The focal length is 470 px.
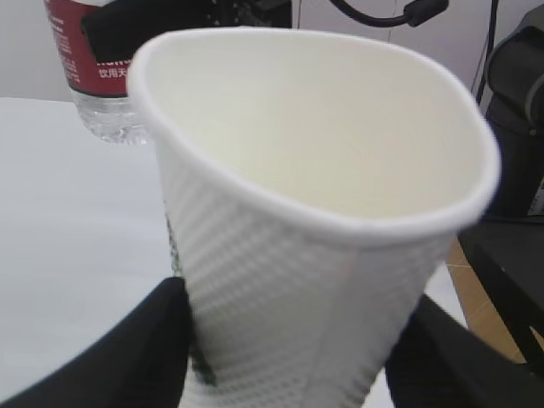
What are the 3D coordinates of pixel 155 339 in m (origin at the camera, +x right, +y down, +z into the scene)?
(-0.022, 0.026, 0.092)

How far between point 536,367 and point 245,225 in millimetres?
407

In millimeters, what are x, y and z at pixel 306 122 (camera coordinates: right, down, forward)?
(9, -22, 123)

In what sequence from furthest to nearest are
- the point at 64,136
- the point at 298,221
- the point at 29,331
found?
1. the point at 64,136
2. the point at 29,331
3. the point at 298,221

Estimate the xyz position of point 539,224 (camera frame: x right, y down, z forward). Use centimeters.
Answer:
(25.4, 2.0, 44.5)

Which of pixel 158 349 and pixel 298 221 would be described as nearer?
pixel 298 221

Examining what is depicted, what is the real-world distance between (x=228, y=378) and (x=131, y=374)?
2.8cm

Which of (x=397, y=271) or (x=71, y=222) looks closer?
(x=397, y=271)

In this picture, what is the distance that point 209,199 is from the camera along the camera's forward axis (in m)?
0.07

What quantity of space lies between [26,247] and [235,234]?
16.21 inches

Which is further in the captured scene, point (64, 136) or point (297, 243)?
point (64, 136)

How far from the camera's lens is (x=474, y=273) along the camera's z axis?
1.429 feet

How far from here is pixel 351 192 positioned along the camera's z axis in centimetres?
12.8

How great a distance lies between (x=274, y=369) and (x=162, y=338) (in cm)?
2.4

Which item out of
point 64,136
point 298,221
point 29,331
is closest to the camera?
point 298,221

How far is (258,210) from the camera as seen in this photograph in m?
0.07

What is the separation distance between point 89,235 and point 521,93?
39.9 centimetres

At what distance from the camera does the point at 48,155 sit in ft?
1.83

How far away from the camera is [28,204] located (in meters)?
0.48

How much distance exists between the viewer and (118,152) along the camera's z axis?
57.3 cm

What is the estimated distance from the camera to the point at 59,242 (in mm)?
435

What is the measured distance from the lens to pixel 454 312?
1.300 feet

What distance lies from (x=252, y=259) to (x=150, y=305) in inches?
1.46
